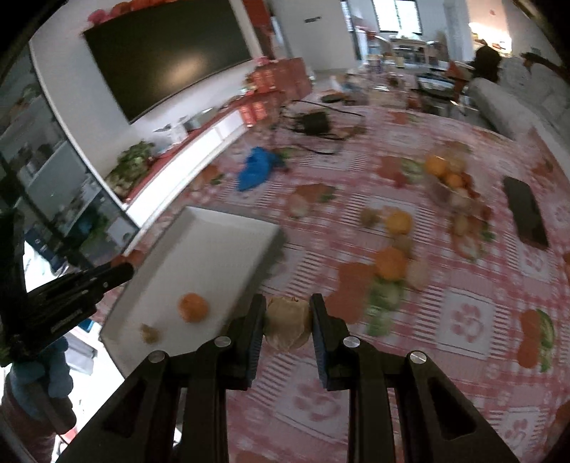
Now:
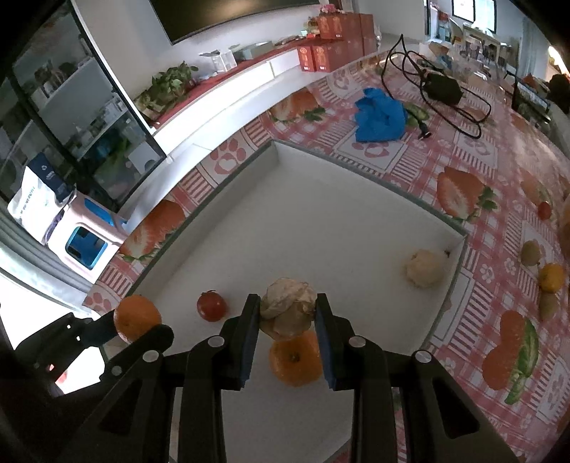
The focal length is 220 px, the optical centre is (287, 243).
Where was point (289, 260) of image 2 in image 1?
[194, 266]
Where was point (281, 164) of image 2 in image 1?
[195, 218]
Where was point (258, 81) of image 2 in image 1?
[208, 147]
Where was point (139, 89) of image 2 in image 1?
[108, 169]
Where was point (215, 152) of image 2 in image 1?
[158, 219]
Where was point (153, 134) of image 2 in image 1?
[126, 210]
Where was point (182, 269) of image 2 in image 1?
[146, 285]
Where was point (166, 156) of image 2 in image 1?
[140, 228]
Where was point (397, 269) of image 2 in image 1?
[247, 257]
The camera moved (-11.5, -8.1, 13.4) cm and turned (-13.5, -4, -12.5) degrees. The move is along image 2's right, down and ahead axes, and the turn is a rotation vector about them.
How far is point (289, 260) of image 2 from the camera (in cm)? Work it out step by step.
Same point in image 1: (194, 266)
Lens distortion: too large to triangulate
Depth ≈ 17.9 cm
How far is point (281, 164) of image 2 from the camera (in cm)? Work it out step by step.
Same point in image 1: (195, 218)
Lens distortion: too large to triangulate
Depth ≈ 23.1 cm
